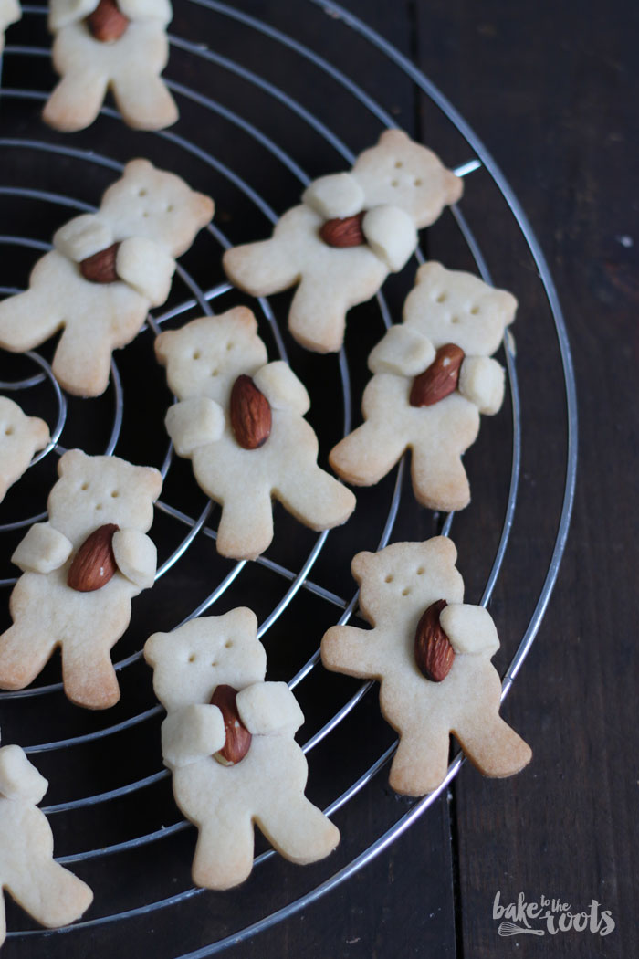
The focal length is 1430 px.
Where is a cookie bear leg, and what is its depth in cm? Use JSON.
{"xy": [50, 893], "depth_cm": 38.2}
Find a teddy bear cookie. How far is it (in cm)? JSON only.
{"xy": [233, 747], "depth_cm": 39.1}
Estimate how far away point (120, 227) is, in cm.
46.3
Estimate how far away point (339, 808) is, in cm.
41.9
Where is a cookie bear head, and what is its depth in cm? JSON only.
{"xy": [206, 658], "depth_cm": 40.9}
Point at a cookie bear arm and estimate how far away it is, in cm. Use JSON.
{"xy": [192, 734], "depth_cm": 38.9}
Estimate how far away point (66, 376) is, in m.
0.444
